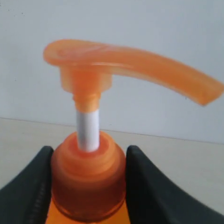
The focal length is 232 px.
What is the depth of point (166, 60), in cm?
41.9
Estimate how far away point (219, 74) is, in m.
0.41
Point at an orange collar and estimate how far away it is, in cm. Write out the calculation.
Position in the image: (89, 182)
Endpoints: (52, 178), (124, 176)
Size in the image = √((124 − 52)² + (178 − 176)²) = 72 px
True size ≈ 3.1 cm
Distance = focal length × true size ÷ size in the image = 232 × 3.1 ÷ 72 = 10.0 cm
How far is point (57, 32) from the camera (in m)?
0.45
